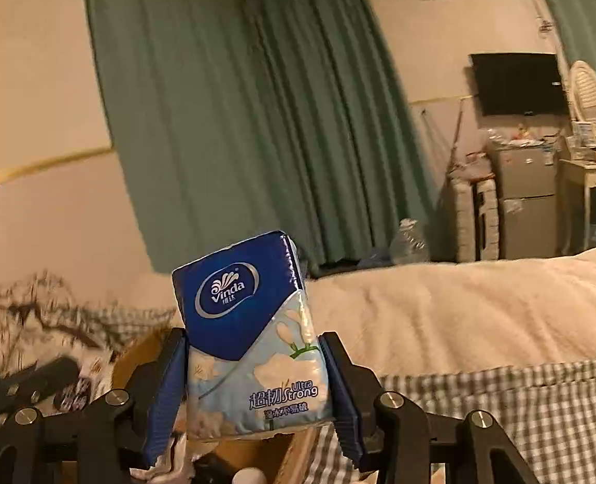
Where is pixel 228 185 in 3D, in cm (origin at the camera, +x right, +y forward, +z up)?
(-34.7, 158.9, 29.1)

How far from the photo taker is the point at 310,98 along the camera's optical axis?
223.2 cm

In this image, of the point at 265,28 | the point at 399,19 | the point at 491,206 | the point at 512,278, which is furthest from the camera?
the point at 265,28

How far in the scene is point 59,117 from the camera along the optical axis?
714 mm

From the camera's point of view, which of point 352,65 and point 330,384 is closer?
point 330,384

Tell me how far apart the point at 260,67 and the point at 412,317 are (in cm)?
220.5

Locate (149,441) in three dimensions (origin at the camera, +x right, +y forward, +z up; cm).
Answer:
(-3.3, 5.8, -4.6)

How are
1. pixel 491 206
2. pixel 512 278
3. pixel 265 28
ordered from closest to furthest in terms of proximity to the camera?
pixel 512 278 < pixel 491 206 < pixel 265 28

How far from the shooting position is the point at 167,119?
1.20 metres

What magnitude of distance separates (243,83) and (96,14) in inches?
44.07

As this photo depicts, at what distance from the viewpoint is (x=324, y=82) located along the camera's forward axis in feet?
7.07

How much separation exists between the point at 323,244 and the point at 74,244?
78.45 inches

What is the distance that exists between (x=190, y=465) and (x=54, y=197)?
0.80m

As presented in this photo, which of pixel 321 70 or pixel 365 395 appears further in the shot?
pixel 321 70

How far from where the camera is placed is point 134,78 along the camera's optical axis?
1021mm

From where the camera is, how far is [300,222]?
7.717 ft

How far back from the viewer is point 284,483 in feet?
0.69

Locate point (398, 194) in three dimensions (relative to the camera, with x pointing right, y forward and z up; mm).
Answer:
(727, 2219, 341)

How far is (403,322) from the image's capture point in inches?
19.69

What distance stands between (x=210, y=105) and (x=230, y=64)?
0.46 meters

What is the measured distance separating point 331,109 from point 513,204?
1411mm

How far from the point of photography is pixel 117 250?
896 mm
